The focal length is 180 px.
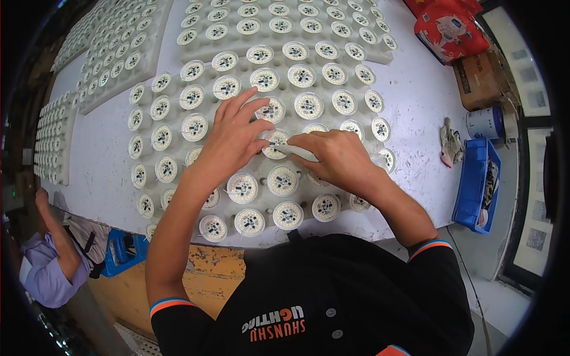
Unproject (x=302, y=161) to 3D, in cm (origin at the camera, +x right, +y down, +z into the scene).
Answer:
(3.0, -2.4, 26.1)

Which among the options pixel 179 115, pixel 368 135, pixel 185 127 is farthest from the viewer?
pixel 368 135

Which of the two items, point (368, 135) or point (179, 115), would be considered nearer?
point (179, 115)

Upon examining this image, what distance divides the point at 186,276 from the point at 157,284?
130.9 cm

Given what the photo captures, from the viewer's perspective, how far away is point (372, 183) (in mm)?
219

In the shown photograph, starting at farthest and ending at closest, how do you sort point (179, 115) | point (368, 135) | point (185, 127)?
point (368, 135) > point (179, 115) > point (185, 127)

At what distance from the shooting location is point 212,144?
0.238 meters

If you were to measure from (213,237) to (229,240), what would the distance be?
80mm

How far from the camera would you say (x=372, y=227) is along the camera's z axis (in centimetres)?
42.1

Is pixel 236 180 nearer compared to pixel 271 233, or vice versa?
pixel 236 180

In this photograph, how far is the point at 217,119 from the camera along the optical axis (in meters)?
0.255

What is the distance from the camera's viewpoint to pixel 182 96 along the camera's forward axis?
29.7cm

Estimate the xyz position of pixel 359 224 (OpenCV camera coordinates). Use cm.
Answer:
(19.4, 11.8, 41.6)

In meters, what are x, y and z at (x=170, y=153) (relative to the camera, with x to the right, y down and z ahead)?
(-0.236, -0.052, 0.335)

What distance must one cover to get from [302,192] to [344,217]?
0.141 metres

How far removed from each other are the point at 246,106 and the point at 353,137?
0.522ft

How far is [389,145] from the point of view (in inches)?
16.23

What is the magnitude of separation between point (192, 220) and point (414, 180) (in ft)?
1.805

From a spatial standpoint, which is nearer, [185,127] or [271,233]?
[185,127]

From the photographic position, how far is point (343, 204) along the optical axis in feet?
1.226

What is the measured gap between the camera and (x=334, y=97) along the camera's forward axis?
0.320 metres

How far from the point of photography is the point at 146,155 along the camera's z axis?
33.3 centimetres

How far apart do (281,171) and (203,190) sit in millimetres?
141
